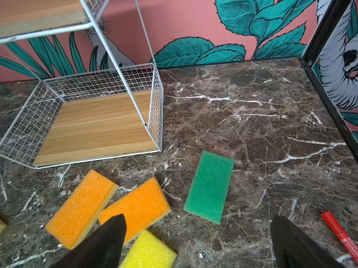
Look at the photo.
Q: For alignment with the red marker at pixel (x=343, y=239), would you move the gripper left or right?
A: Right!
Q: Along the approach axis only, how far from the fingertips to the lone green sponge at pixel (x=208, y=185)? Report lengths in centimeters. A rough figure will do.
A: The lone green sponge at pixel (x=208, y=185): 16 centimeters.
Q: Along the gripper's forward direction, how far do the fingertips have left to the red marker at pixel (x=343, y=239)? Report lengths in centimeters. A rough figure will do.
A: Approximately 8 centimeters.
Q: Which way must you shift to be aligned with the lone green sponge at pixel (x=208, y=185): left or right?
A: Pretty sure it's right.
